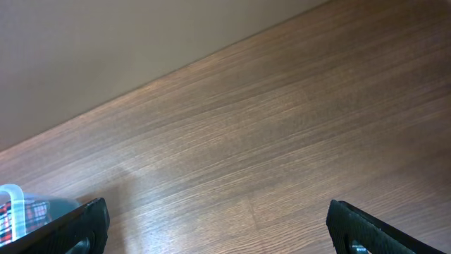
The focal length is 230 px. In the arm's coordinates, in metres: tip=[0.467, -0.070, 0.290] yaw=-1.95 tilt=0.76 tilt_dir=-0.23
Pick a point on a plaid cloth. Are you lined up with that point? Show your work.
Plaid cloth: at (38, 218)
Where the gripper would land, going straight down: (250, 204)
Error right in the picture ~ -0.301 m
Error up in the picture ~ -0.021 m
Picture right, in the arm's axes = (cos(yaw), sin(yaw)) = (cos(-1.95), sin(-1.95)) = (-0.370, -0.929)
Picture up, in the arm's axes = (-sin(yaw), cos(yaw)) = (0.929, -0.370)
Move = error right * picture right + error up * picture up = -0.301 * (-0.370, -0.929) + (-0.021) * (0.929, -0.370) = (0.092, 0.287) m
New position = tip + move = (0.467, -0.070) + (0.092, 0.287) = (0.559, 0.217) m
Distance to move = sqrt(0.092**2 + 0.287**2) = 0.301 m
Lined up (within 0.02 m)? 0.301 >= 0.02, so no
